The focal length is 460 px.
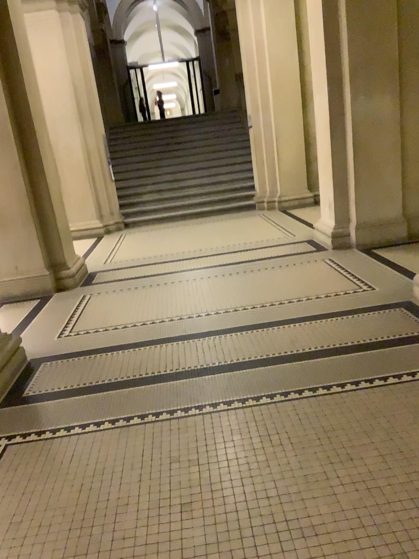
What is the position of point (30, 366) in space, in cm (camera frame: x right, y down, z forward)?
(-129, 68, 336)

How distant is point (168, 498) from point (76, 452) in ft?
2.06

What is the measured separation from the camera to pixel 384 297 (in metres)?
3.80

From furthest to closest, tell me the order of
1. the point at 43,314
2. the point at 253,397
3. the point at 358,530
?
the point at 43,314 > the point at 253,397 > the point at 358,530

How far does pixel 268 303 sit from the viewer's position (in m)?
4.01

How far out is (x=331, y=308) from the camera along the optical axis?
12.1 ft

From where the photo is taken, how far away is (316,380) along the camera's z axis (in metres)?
2.67

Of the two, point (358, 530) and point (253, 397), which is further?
point (253, 397)

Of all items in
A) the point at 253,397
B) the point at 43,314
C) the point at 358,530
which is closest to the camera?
the point at 358,530

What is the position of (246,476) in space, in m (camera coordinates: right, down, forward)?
(0.16, 0.87, 2.00)

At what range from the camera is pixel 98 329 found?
3.89m

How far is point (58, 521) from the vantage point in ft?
6.10

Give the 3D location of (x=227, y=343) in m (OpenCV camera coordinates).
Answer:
(0.13, 0.50, 3.33)

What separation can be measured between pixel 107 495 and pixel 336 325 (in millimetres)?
2009

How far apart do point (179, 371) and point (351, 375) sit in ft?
3.51

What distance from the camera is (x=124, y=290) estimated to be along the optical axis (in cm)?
491

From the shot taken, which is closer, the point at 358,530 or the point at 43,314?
the point at 358,530

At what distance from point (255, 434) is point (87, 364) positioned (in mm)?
1501

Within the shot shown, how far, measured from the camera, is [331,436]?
2172mm

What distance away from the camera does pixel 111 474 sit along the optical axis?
6.96ft

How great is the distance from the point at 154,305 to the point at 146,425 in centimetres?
194

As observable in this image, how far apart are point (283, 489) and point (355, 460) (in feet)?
1.16
